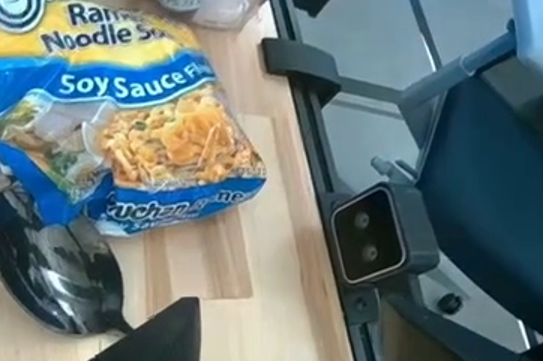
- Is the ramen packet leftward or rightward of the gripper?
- Left
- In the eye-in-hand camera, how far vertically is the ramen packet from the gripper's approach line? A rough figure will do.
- Up 4cm
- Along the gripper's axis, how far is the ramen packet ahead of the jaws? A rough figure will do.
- About 10cm
